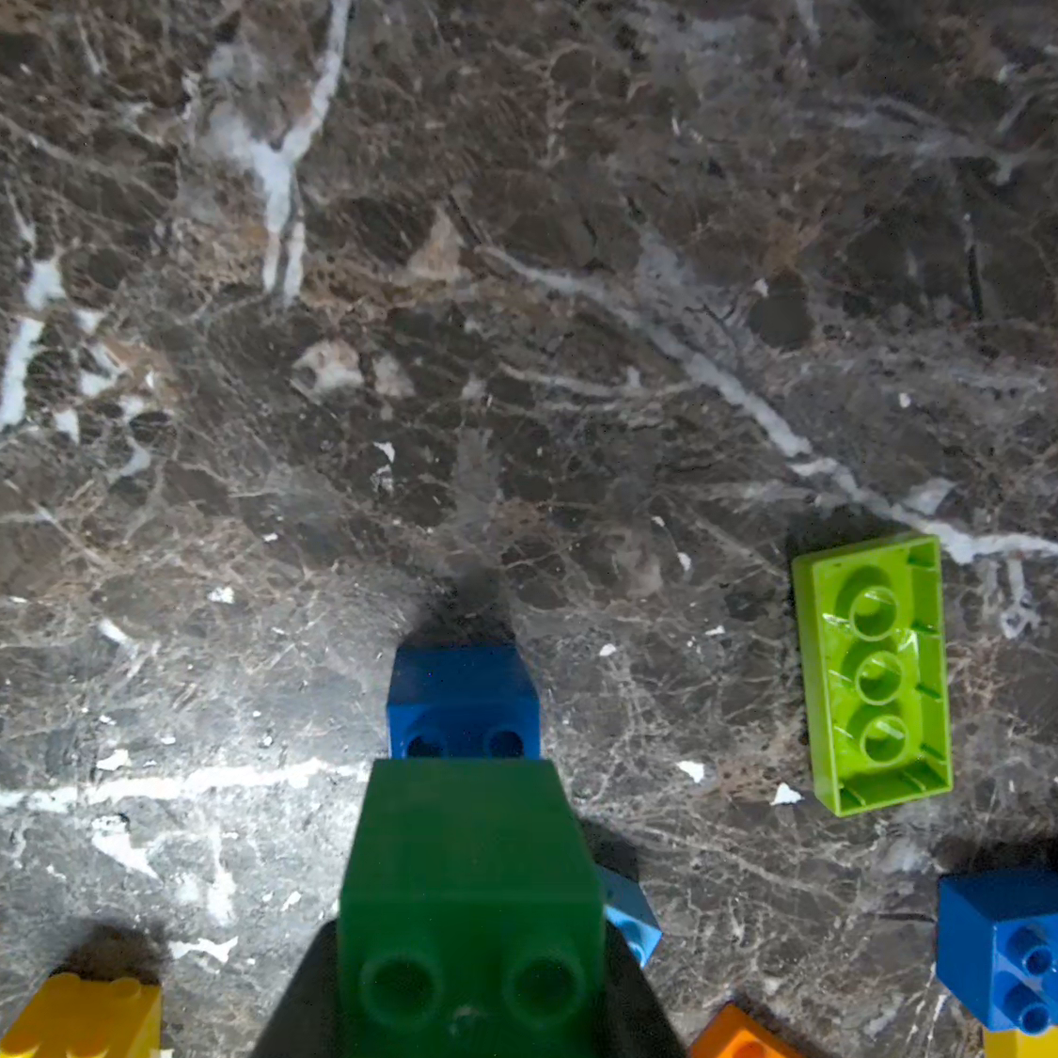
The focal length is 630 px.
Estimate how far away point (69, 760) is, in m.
0.17
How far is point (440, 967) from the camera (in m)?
0.07
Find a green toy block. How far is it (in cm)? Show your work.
Location: (869, 590)
Endpoints: (804, 682), (946, 668)
Size in the image = √((946 − 804)² + (682 − 668)²) = 143 px
Actual size ≈ 3.6 cm
Distance from the camera = focal length × actual size ÷ size in the image = 630 × 3.6 ÷ 143 = 15.9 cm
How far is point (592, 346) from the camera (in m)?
0.16
